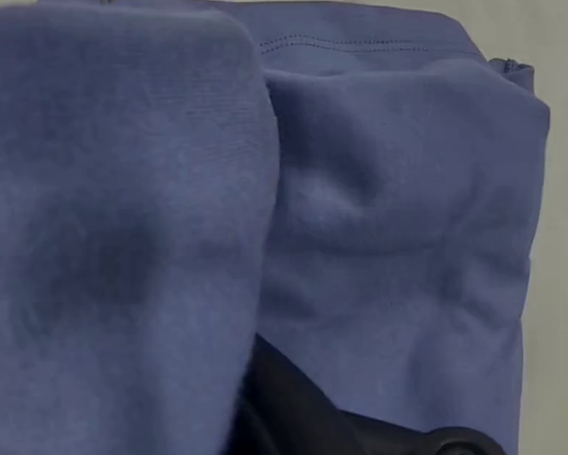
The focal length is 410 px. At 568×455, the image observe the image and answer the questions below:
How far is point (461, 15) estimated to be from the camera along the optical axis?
0.168 m

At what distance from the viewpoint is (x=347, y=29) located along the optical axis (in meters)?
0.133

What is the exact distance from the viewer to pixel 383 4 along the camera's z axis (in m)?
0.159

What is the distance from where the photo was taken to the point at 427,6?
164 mm

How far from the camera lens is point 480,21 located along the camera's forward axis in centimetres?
17.1

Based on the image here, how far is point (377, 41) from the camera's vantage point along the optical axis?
134mm
